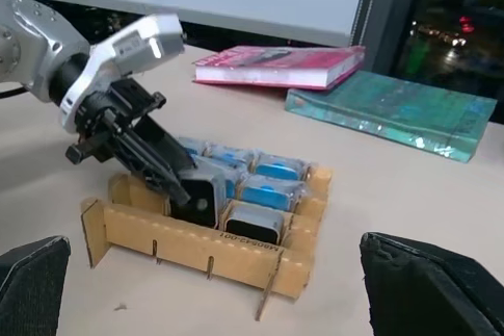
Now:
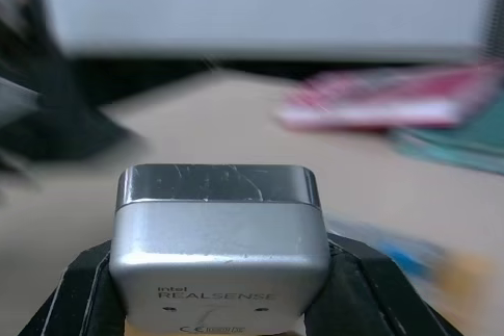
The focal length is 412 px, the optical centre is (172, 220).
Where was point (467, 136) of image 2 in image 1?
[333, 100]
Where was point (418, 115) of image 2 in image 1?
[302, 80]
